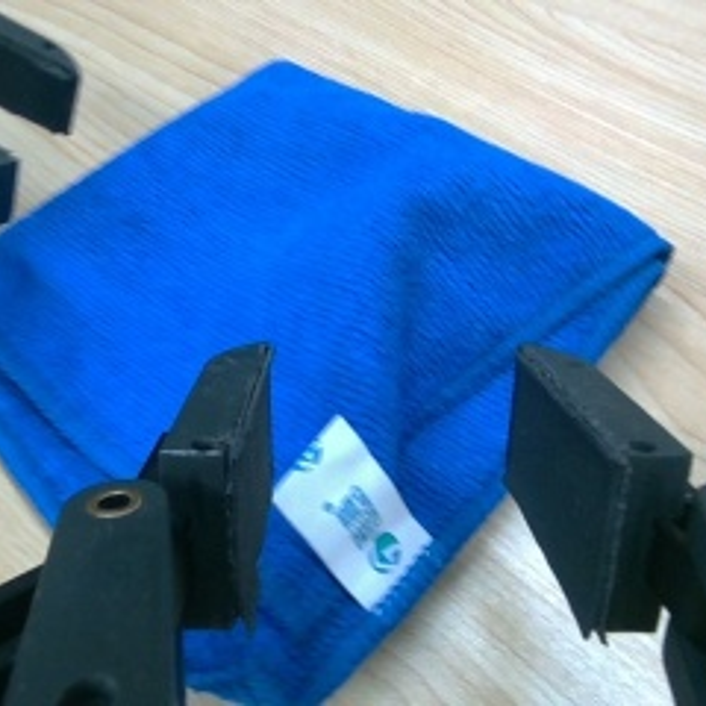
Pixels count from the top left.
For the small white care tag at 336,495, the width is 0.022 m.
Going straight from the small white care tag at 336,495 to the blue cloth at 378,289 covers 0.051 m.
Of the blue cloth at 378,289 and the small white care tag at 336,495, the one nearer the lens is the small white care tag.
